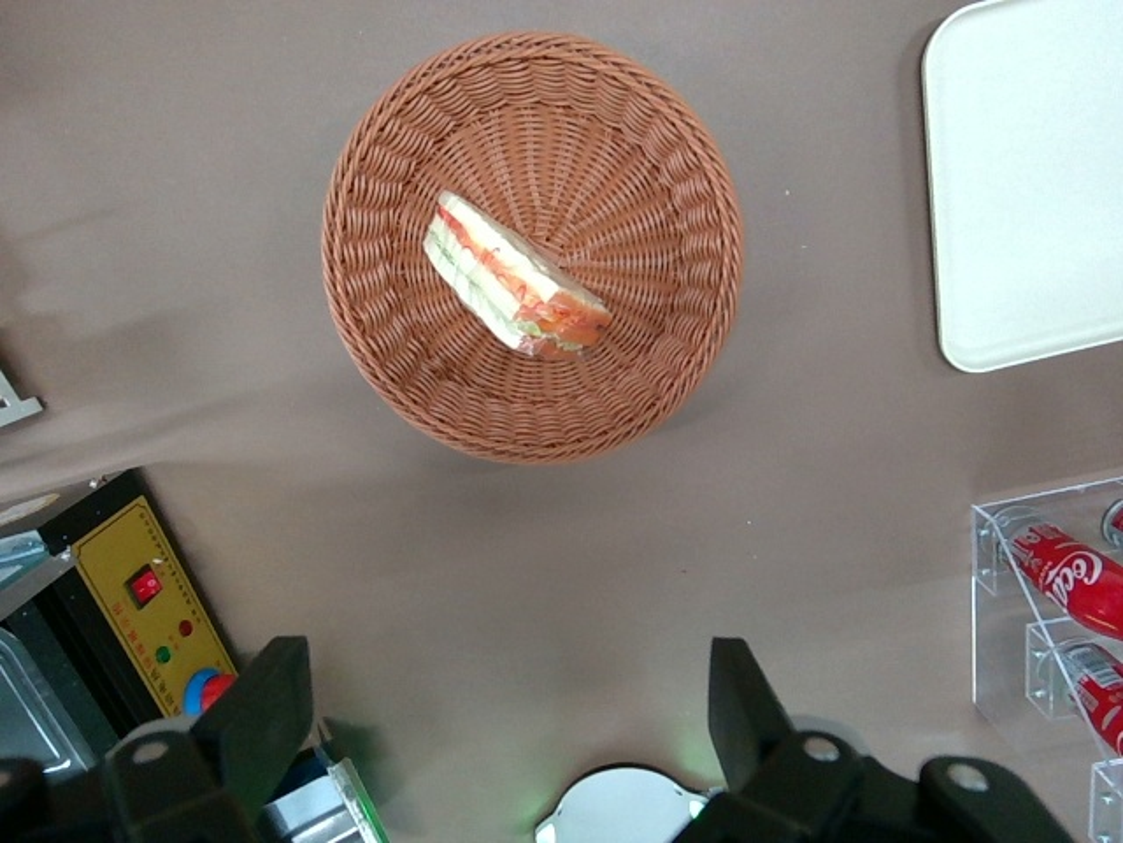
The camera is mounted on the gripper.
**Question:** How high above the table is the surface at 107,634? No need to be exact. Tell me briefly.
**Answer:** Measured up from the table, the surface at 107,634 is at 121 millimeters.

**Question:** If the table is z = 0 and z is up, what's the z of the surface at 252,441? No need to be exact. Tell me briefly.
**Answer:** Measured up from the table, the surface at 252,441 is at 0 millimeters.

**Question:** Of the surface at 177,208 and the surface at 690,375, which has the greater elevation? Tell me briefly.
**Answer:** Of the surface at 177,208 and the surface at 690,375, the surface at 690,375 is higher.

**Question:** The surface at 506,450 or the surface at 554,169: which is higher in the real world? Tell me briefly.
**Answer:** Of the surface at 506,450 and the surface at 554,169, the surface at 506,450 is higher.

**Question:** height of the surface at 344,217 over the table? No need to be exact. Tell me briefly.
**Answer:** The surface at 344,217 is 52 millimeters above the table.

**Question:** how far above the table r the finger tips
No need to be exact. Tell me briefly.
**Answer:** The tool tip's height over the table is 406 millimeters.

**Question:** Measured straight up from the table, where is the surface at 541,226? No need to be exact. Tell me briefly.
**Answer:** The surface at 541,226 is 16 millimeters above the table.

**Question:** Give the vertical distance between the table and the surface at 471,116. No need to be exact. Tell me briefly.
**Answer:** Relative to the table, the height of the surface at 471,116 is 15 millimeters.

